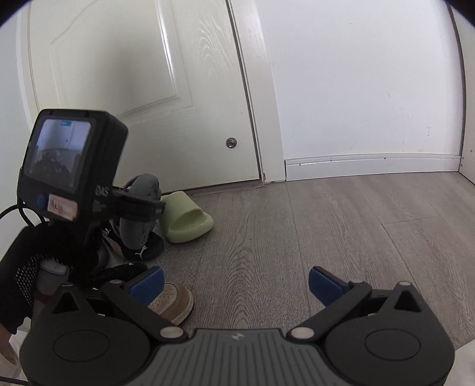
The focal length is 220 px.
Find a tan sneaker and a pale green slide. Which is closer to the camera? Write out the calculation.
Tan sneaker: at (172, 303), depth ≈ 29.3 cm
Pale green slide: at (187, 218), depth ≈ 48.8 cm
Comparison: 29.3 < 48.8
Closer to the camera: tan sneaker
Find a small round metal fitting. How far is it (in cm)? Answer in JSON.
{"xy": [232, 142], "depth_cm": 59.1}
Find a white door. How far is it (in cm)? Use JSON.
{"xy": [119, 89], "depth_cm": 50.4}
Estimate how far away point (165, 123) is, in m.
0.566
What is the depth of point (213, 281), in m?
0.374
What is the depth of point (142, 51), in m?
0.440
